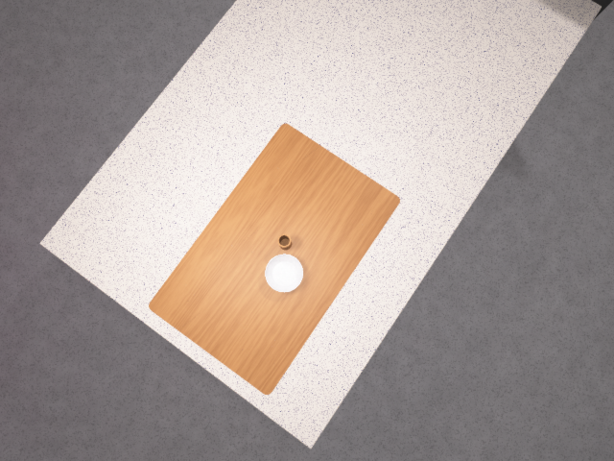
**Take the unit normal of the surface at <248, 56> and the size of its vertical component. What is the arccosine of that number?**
approximately 0°

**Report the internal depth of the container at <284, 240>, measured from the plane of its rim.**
approximately 60 millimeters

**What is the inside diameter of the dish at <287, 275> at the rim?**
approximately 98 millimeters

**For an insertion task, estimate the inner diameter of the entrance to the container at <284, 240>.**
approximately 28 millimeters

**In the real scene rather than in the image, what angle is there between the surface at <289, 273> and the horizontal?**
approximately 0°

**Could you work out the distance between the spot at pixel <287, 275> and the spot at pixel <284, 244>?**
approximately 85 millimeters

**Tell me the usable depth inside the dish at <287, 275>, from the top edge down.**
approximately 29 millimeters

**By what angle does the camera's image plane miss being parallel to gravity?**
approximately 81°

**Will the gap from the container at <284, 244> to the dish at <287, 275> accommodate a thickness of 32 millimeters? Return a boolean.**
false

